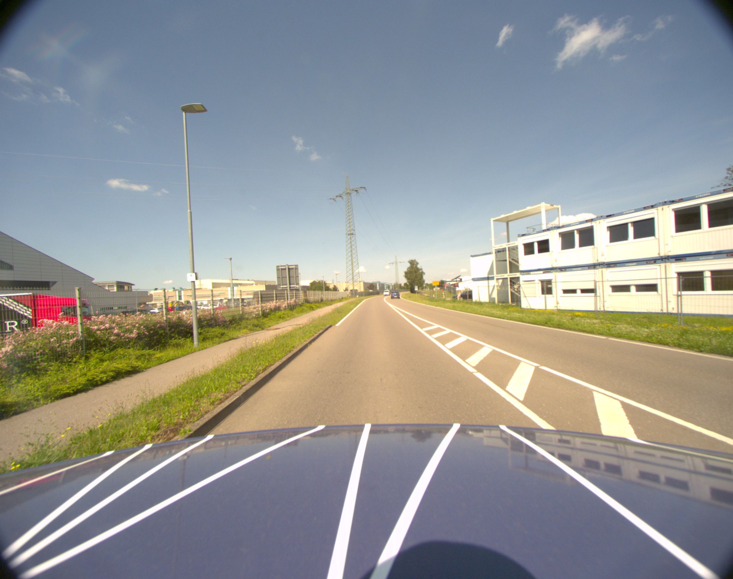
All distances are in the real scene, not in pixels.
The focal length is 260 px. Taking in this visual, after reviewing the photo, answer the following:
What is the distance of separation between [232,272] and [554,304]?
78.2 feet

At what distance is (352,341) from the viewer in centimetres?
889

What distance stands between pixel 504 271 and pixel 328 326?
22.3 m

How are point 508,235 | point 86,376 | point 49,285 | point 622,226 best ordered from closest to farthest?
point 86,376 → point 622,226 → point 508,235 → point 49,285

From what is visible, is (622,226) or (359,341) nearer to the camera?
(359,341)

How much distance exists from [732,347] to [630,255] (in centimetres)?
1108

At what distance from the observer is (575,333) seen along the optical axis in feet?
28.6

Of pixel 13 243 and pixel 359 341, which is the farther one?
pixel 13 243

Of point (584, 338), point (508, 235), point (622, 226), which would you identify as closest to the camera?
point (584, 338)

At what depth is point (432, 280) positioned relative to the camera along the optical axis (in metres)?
38.1

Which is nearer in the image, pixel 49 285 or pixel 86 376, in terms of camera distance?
pixel 86 376

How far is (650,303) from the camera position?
43.9ft

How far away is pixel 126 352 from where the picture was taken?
736 cm

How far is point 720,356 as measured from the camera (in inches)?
211

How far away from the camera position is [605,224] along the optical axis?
14.9 metres

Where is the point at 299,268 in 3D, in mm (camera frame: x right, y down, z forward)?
(-6667, -2073, 26038)

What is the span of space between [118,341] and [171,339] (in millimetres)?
1638

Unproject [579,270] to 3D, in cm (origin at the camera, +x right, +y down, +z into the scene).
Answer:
(1311, -114, 1607)

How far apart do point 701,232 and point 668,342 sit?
10.3 meters

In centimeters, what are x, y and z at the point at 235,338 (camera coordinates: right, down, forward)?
(-539, 204, 1078)

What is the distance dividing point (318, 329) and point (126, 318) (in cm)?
589

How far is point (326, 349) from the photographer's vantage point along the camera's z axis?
7.85 m

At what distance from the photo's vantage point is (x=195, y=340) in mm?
8593
